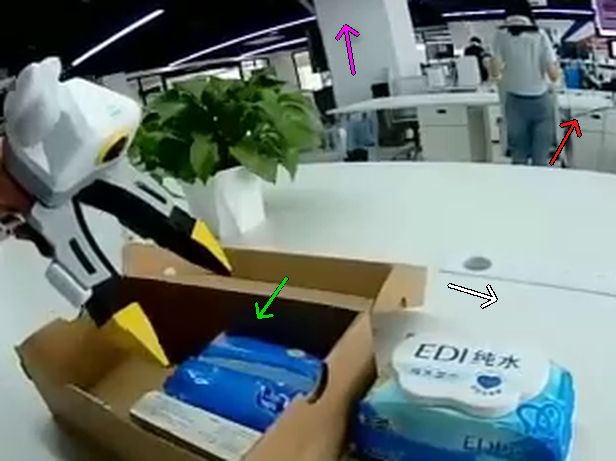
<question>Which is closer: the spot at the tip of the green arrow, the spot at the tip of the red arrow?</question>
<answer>the spot at the tip of the green arrow</answer>
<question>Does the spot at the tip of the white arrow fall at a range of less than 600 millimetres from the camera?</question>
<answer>yes</answer>
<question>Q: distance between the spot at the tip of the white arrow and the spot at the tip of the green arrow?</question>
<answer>roughly 266 millimetres</answer>
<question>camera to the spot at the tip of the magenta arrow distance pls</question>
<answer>roughly 5038 millimetres</answer>
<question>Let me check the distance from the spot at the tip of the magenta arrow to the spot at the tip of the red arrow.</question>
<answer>roughly 3449 millimetres</answer>
